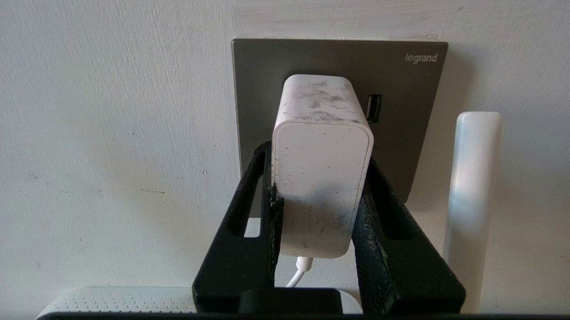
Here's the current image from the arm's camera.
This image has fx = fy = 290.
How broad is the white adapter near (323,139)? Roughly is fine. Close to 0.03 meters.
Can you estimate how long the white adapter near (323,139) is? Roughly is fine. Somewhere around 0.07 meters.
Taking depth into account, what's the distance between the dark grey wall socket near (390,69) and the white adapter near (323,139)? Roughly is fine. About 0.06 meters.
Of the white adapter near (323,139) and the dark grey wall socket near (390,69), which lies nearer to the camera? The nearer one is the white adapter.
